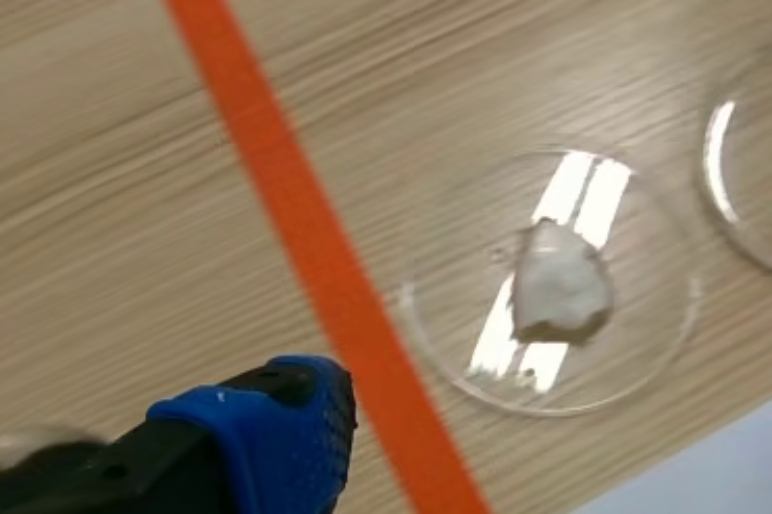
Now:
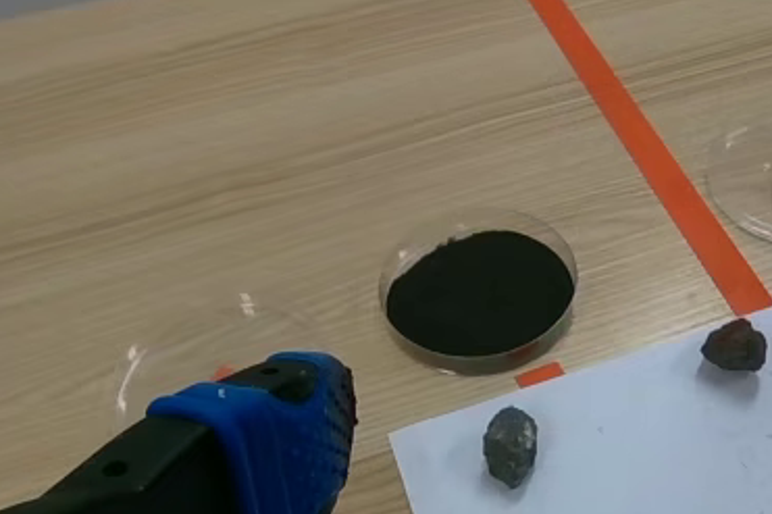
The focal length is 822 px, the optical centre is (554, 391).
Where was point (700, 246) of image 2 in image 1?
[392, 437]
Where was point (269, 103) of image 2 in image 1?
out of view
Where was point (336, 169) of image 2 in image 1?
out of view
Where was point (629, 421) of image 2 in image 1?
out of view
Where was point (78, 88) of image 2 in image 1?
out of view
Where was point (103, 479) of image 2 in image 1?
on the gripper
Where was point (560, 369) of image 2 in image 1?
out of view
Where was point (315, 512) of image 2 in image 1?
on the gripper
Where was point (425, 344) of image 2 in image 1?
out of view
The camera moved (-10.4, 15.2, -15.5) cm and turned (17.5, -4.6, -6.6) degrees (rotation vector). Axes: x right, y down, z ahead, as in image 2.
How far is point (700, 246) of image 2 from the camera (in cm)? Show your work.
In image 1: (392, 437)
Lens distortion: small
Without the rotation = (392, 437) rotated by (-17.5, 4.6, 6.6) degrees = (433, 682)
Disparity in y = 682 - 246 = 436 px
Pixels from centre = 682 - 391 = 291 px
Depth = (focal length × move down - pixels from centre × move ahead) / disparity = (822 × 15.2 - 291 × (-15.5)) / 436 = (12494.4 - (-4510.5)) / 436 = 17004.9 / 436 = 39.0 cm
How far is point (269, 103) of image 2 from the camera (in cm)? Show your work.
In image 1: out of view, so can't triangulate
Estimated depth ≈ 46.0 cm
